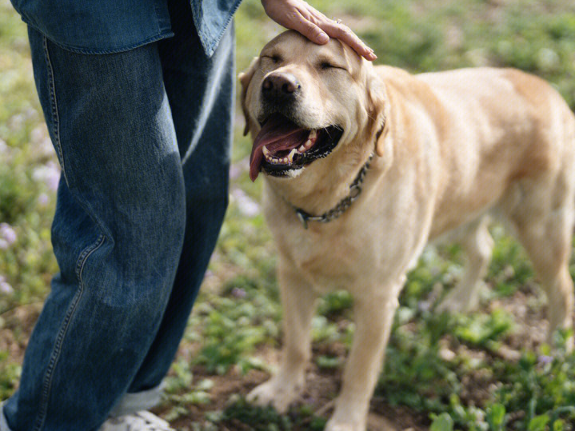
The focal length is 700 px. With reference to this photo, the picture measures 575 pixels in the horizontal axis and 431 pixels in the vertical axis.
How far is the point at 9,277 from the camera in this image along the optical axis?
293 centimetres

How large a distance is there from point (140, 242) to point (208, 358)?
4.06ft

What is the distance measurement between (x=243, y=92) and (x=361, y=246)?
0.64 m

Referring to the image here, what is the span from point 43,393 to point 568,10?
21.1ft

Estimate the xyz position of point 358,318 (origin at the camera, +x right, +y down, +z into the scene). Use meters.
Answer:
(0.26, 0.38, 2.55)

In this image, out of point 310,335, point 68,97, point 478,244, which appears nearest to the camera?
point 68,97

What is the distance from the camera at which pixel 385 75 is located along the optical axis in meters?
2.45

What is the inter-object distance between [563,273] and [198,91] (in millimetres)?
2085

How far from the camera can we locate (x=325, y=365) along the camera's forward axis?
2.99 m

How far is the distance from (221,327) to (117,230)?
4.57 feet

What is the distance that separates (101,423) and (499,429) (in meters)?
1.36

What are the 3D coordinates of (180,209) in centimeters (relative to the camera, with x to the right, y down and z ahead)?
(-28, -1, 182)

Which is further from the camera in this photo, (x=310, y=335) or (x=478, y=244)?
(x=478, y=244)

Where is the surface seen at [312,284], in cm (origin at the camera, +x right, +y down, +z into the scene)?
(9, 25, 256)

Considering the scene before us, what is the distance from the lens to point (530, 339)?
3.36 meters

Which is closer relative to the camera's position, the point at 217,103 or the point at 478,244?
the point at 217,103

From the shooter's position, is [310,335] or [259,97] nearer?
[259,97]

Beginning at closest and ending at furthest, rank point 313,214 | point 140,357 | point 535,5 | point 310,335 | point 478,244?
1. point 140,357
2. point 313,214
3. point 310,335
4. point 478,244
5. point 535,5

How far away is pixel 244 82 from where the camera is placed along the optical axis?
2253 mm

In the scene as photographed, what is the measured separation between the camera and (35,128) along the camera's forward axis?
148 inches

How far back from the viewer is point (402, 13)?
611 cm

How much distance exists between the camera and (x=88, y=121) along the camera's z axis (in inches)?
63.5

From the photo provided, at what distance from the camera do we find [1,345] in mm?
2706
